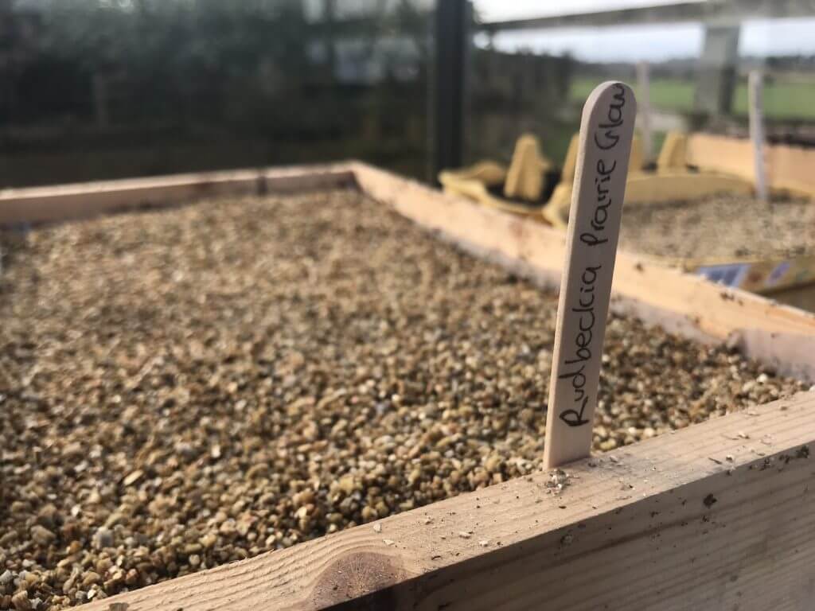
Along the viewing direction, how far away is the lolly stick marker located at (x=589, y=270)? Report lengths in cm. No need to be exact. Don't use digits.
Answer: twenty-four centimetres
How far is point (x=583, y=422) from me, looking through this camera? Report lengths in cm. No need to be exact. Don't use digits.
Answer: twenty-six centimetres
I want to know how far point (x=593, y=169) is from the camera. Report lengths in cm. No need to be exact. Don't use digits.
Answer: twenty-three centimetres
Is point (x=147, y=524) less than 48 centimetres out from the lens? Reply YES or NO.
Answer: YES
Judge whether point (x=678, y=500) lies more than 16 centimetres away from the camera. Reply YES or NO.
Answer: YES
